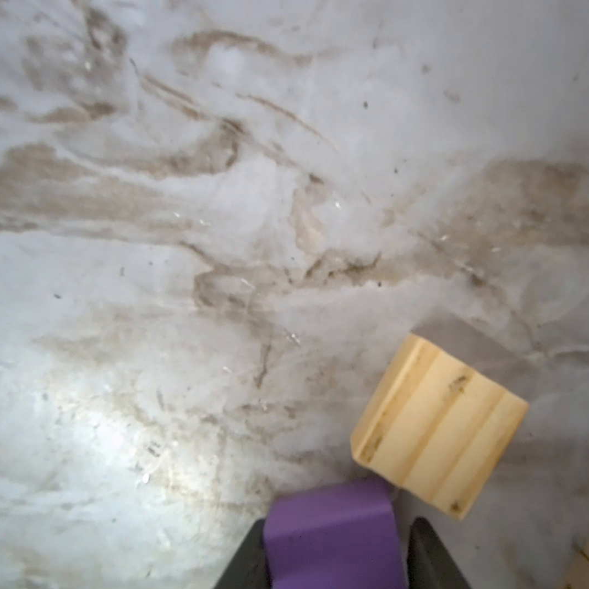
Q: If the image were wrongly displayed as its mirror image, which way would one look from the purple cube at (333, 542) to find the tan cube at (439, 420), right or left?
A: left
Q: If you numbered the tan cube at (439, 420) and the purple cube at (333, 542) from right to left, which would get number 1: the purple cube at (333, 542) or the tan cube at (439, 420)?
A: the tan cube
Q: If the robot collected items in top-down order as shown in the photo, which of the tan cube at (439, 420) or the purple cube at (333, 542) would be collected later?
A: the purple cube
